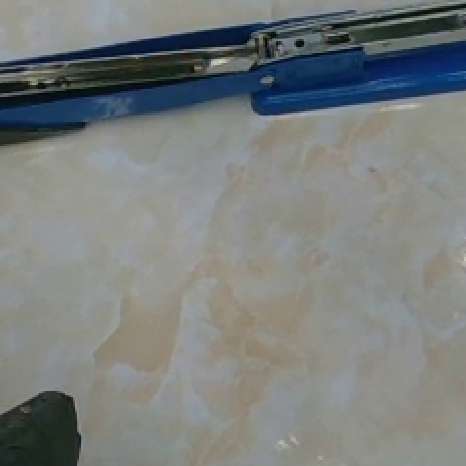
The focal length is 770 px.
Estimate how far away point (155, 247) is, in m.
0.32
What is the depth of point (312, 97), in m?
0.33
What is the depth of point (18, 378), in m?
0.31
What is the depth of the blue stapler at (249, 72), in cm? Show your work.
Real size ≈ 3.3 cm
Endpoints: (243, 27), (254, 107)
Size in the image = √((254 − 243)² + (107 − 27)²) = 81 px
Depth = focal length × real size / size in the image = 770 × 3.3 / 81 = 31.4 cm
